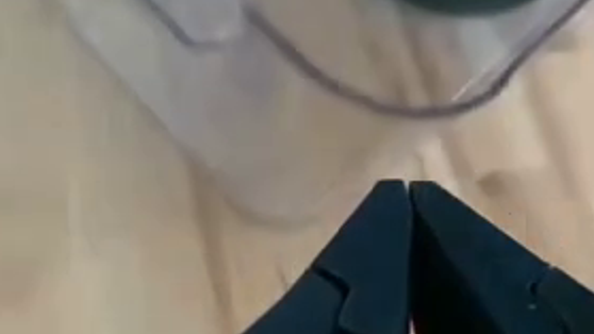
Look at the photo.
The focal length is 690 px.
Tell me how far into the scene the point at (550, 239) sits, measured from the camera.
approximately 25.7cm
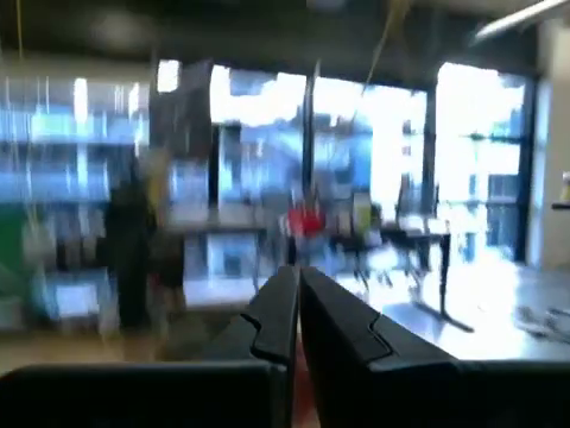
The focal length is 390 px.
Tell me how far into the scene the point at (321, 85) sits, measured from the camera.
approximately 349.1cm
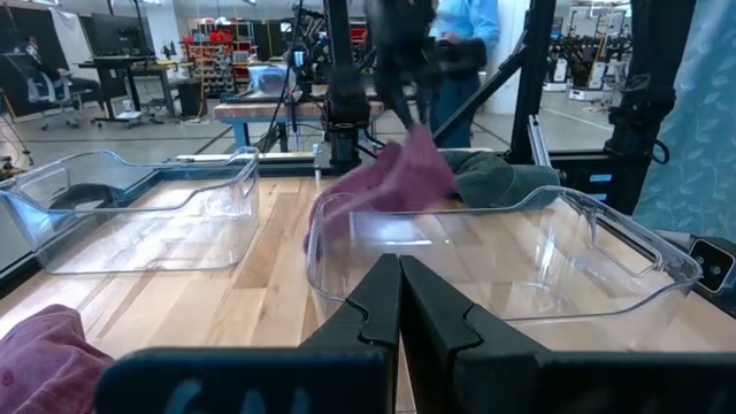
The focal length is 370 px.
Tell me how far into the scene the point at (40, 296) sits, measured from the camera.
approximately 39.2cm
